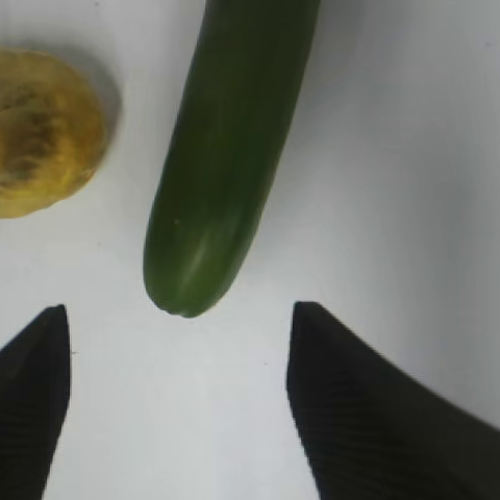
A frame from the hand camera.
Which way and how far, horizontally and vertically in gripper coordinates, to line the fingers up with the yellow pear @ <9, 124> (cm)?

5.1 centimetres left; 3.7 centimetres up

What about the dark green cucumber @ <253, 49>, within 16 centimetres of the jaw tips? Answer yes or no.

Yes

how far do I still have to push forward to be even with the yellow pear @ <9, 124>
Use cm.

6.1 centimetres

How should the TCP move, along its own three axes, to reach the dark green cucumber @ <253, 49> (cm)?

2.9 centimetres right; 5.7 centimetres up; 9.1 centimetres forward

